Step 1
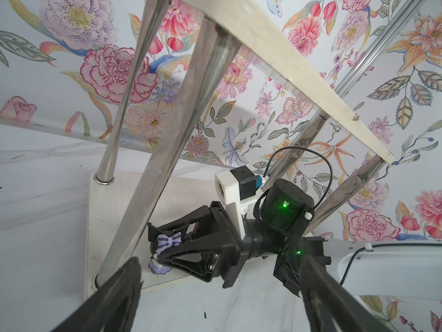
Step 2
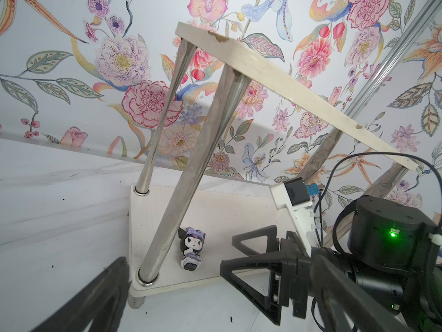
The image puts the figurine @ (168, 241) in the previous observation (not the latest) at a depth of 22.8 cm.
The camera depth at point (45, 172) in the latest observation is 38.2 cm.
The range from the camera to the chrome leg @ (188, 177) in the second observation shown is 18.4 cm.
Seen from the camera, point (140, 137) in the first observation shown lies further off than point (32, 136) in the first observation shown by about 18.2 cm.
